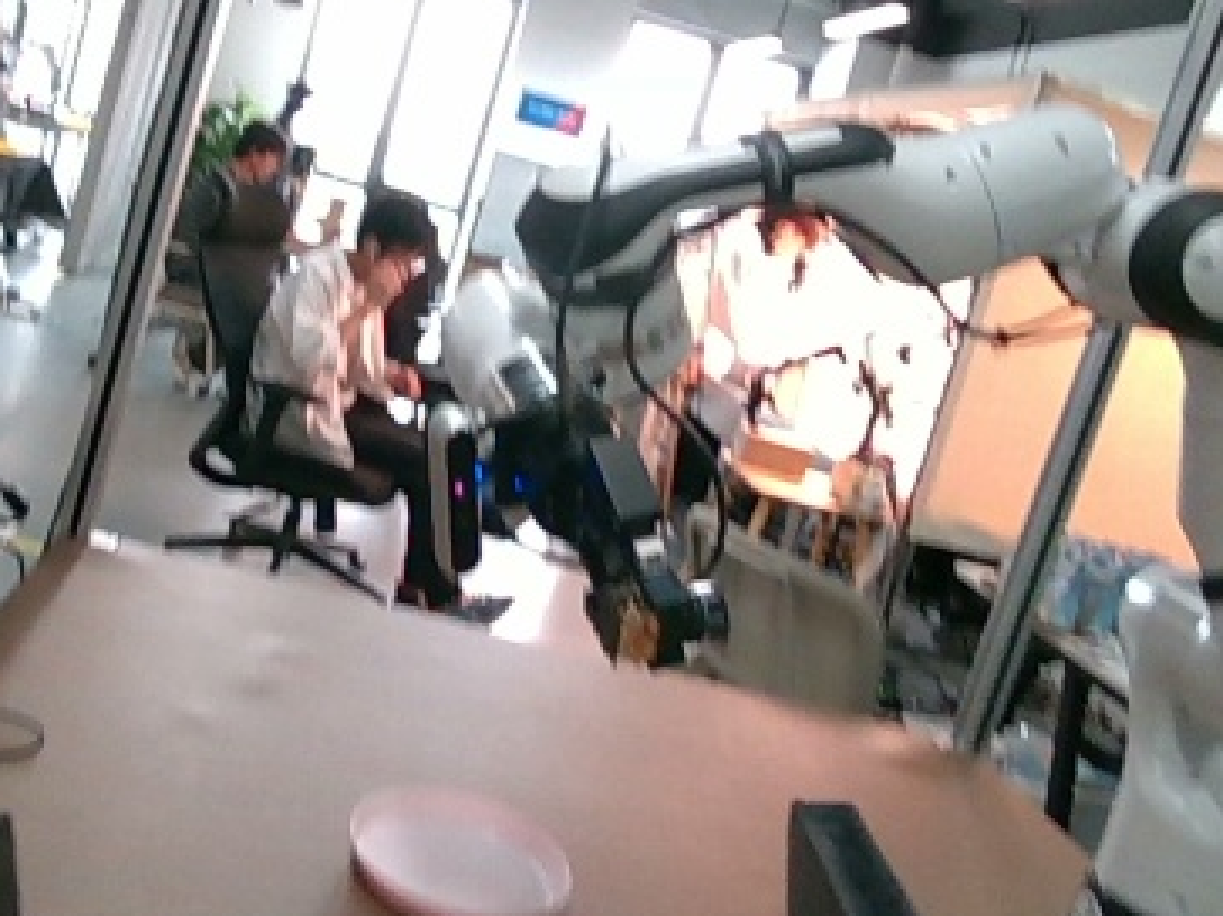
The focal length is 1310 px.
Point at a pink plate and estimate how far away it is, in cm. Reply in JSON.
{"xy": [456, 860], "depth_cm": 105.4}
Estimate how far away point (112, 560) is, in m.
1.56
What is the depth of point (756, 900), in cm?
115.1
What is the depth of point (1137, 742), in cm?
104.3
